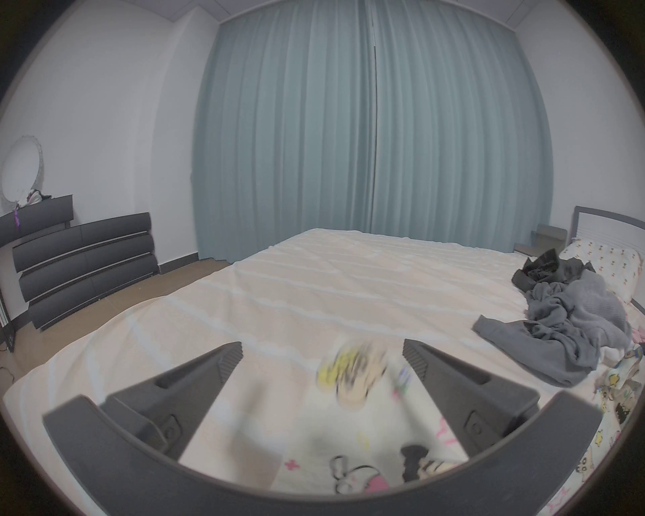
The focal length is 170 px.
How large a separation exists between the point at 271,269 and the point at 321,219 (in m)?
0.924

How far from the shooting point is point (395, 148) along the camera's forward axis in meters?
0.983

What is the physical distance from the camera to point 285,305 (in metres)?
0.242

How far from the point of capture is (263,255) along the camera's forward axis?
470mm

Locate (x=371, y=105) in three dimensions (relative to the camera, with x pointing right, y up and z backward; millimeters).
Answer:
(337, 1037, -922)

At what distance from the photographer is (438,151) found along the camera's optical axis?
36.23 inches

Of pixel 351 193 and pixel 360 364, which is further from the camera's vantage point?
pixel 351 193

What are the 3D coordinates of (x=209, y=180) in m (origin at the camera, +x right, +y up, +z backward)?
(-1.026, 0.711, -1.346)

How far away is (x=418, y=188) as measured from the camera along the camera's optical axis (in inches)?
40.36

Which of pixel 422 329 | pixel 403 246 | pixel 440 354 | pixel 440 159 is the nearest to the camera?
pixel 440 354

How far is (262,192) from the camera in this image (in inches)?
50.61

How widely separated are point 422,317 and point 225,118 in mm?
1872

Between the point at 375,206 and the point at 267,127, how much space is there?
102.7 centimetres

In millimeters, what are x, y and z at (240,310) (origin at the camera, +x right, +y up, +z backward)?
(-111, -72, -220)

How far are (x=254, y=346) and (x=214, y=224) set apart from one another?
1658 mm

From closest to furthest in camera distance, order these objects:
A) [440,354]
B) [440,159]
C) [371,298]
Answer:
[440,354] < [371,298] < [440,159]

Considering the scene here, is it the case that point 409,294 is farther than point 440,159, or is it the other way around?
point 440,159

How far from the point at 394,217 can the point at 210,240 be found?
163.6 centimetres

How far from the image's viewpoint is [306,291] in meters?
0.285

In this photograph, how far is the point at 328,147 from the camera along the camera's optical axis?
108.5 centimetres

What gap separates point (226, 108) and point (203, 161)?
0.537 m

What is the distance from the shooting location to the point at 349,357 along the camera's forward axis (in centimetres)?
15.3

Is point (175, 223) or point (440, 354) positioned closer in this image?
point (440, 354)
